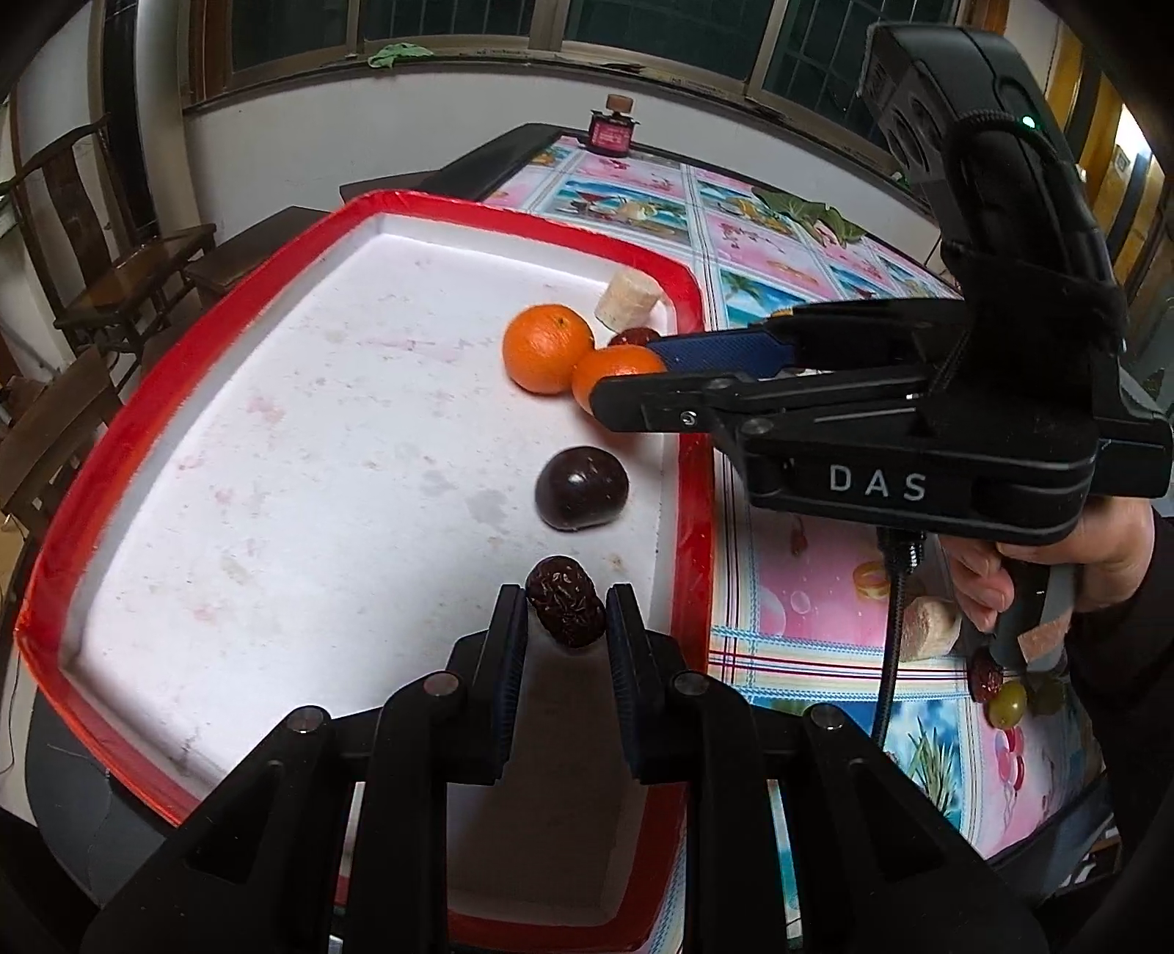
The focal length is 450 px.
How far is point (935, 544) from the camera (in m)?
0.18
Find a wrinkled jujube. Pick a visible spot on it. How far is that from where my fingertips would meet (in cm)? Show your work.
Where the fingertips would meet: pixel (563, 598), depth ~ 13.1 cm
Wrinkled jujube: pixel (567, 600), depth ~ 11.9 cm
Forward = object depth - fingertip depth = 11.9 - 13.1 = -1.2 cm
Right of the fingertips ~ 0.1 cm
Down from the fingertips ~ -0.3 cm
Distance = sqrt(forward**2 + right**2 + down**2) = sqrt((-1.2)**2 + 0.1**2 + (-0.3)**2) = 1.2 cm
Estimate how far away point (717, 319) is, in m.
0.26
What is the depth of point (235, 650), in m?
0.10
